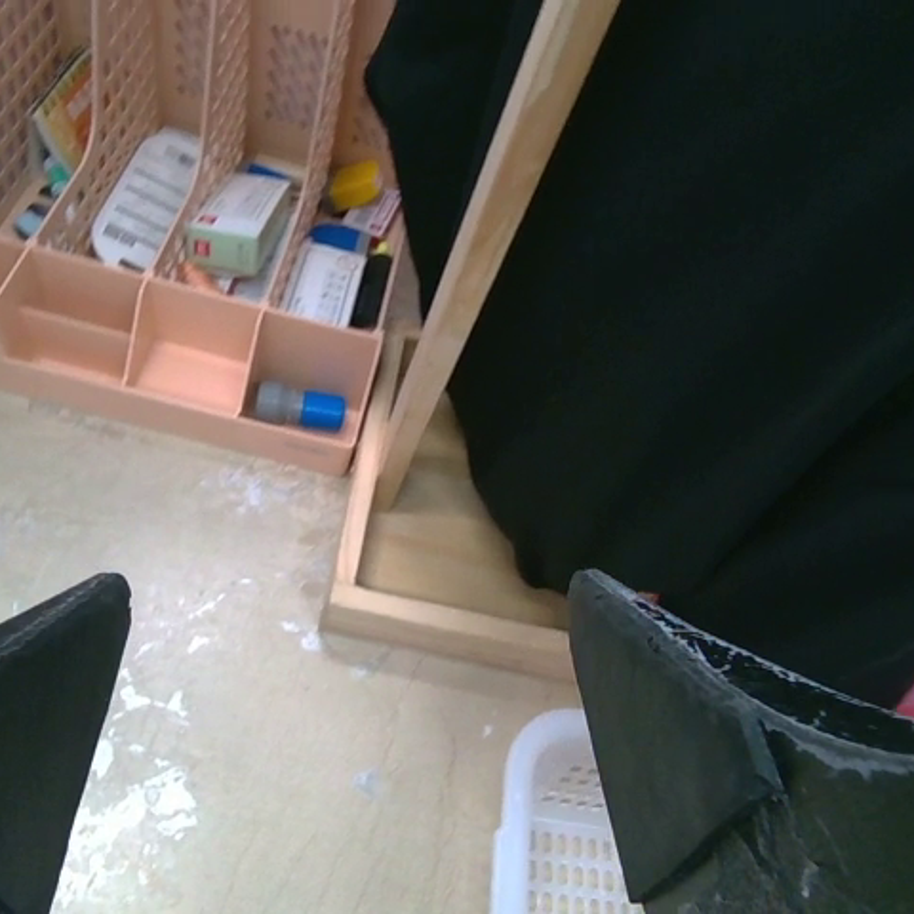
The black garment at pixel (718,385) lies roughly 17.3 centimeters from the fingertips.
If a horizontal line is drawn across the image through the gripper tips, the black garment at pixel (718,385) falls above it.
